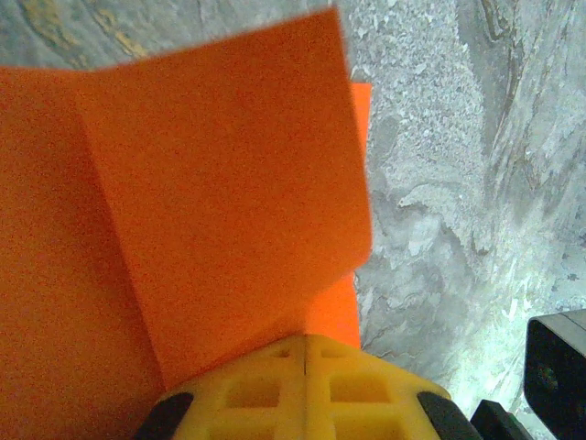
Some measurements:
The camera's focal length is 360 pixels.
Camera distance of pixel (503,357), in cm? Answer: 34.0 cm
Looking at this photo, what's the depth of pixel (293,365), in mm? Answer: 74 mm
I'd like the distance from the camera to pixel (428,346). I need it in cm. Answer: 17.1 cm
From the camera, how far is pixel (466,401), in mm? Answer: 271 mm
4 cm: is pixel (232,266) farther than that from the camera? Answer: yes
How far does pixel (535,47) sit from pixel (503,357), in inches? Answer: 11.3 in
